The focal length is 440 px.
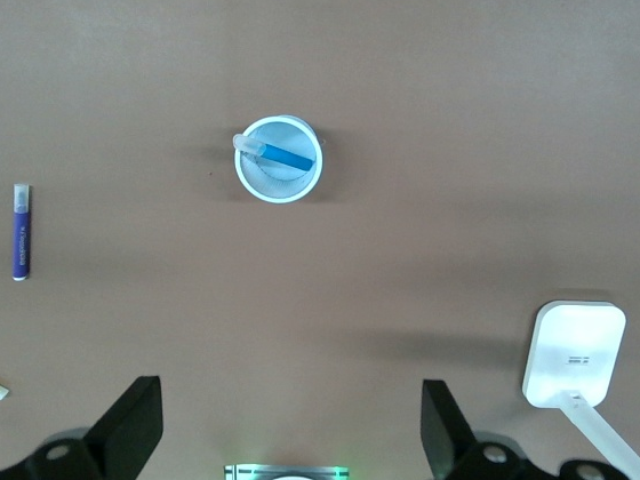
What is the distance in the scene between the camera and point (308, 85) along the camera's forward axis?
524 millimetres

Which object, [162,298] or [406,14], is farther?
[162,298]

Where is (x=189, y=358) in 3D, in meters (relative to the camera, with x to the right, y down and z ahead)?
(-0.188, 0.170, 0.641)

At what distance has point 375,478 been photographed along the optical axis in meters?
0.709

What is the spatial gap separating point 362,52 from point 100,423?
488 millimetres

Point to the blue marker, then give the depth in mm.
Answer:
(280, 154), 491 mm

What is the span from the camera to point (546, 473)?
0.348ft

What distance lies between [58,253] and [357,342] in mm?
424

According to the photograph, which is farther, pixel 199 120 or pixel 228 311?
pixel 228 311

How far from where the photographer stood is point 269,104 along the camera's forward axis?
531 mm

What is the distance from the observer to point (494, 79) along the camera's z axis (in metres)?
0.520

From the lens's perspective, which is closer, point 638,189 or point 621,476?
point 621,476

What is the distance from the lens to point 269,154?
1.564 ft

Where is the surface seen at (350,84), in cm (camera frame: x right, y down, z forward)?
(3.6, -18.7, 52.3)

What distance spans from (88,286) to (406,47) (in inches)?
20.35

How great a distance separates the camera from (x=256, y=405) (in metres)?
0.666

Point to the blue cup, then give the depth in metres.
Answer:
(280, 192), 0.494 metres

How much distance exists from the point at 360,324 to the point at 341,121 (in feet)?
0.910

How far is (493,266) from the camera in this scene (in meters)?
0.595
